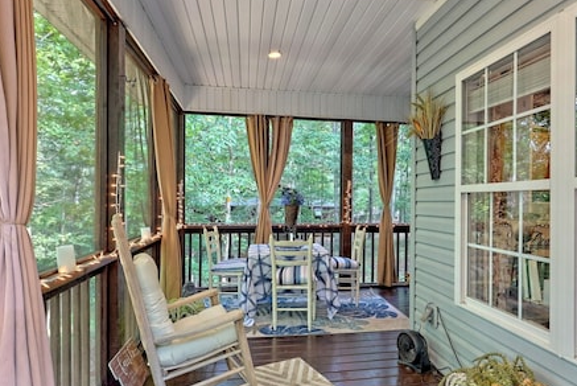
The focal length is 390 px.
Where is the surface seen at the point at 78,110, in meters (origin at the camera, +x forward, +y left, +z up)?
(2.48, 1.21, 0.48)

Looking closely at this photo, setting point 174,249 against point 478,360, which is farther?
point 174,249

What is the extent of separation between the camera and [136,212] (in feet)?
12.3

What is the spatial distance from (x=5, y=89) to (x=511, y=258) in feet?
8.10

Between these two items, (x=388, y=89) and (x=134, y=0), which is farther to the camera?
(x=388, y=89)

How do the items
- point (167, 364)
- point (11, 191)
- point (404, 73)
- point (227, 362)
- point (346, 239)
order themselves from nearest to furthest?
point (11, 191), point (167, 364), point (227, 362), point (404, 73), point (346, 239)

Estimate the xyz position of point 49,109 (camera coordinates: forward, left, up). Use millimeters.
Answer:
(2123, 1170, 411)

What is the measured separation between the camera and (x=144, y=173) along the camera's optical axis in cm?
408

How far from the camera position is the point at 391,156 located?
5998 mm

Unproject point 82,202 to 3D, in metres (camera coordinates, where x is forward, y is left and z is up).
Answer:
(2.53, 1.22, -0.07)

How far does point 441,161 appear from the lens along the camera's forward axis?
2.95 m

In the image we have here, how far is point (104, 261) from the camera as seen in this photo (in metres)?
2.66

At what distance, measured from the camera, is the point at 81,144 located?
8.24 ft

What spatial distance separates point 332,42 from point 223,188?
9.53 ft

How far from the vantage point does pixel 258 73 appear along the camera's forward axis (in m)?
5.21

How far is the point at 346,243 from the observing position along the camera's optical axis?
605 cm

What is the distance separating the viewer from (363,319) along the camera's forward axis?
4.26 meters

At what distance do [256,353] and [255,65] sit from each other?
10.8 ft

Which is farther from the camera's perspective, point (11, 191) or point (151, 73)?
point (151, 73)

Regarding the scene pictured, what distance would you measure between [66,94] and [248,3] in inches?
64.7

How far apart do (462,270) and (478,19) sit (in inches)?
66.1

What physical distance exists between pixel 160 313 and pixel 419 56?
2909mm

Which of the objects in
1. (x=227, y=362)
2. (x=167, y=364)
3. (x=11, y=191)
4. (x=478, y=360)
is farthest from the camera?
(x=227, y=362)
